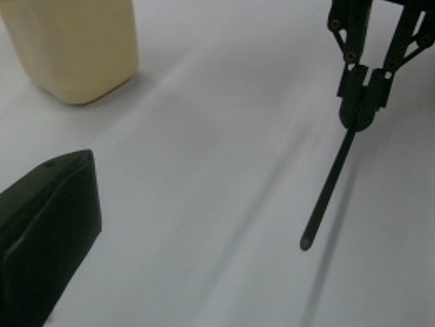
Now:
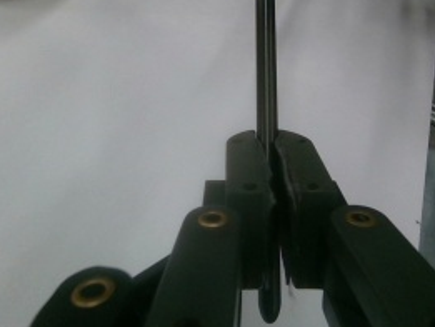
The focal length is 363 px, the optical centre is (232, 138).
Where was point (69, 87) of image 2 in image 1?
[140, 177]
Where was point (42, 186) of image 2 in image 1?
[118, 262]
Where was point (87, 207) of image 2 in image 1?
[152, 281]
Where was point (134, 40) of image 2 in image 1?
[192, 134]
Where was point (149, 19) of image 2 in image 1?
[204, 114]
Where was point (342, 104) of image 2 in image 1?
[377, 184]
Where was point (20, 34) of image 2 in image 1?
[105, 134]
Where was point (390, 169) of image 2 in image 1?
[425, 248]
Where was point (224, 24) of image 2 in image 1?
[267, 114]
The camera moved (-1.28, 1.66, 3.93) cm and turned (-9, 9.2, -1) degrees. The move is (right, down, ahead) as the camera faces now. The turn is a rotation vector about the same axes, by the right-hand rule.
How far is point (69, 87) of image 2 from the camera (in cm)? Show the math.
Match in image 1: (140, 177)
Lens distortion: small
With the camera's turn undone = (140, 177) rotated by (9, -9.2, 1) degrees = (75, 118)
Shift in y = 118 − 87 = 31 px
Pixels from centre = 118 − 138 = -20 px
Depth = (focal length × move down − pixels from centre × move ahead) ÷ shift = (363 × 1.66 − (-20) × 3.93) ÷ 31 = (602.58 − (-78.6)) ÷ 31 = 681.18 ÷ 31 = 22.0 cm
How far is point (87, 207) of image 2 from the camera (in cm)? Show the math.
Match in image 1: (152, 281)
Lens distortion: small
With the camera's turn undone = (152, 281) rotated by (9, -9.2, 1) degrees = (92, 222)
Shift in y = 222 − 207 = 15 px
Pixels from centre = 222 − 138 = 84 px
Depth = (focal length × move down − pixels from centre × move ahead) ÷ shift = (363 × 1.66 − 84 × 3.93) ÷ 15 = (602.58 − 330.12) ÷ 15 = 272.46 ÷ 15 = 18.2 cm
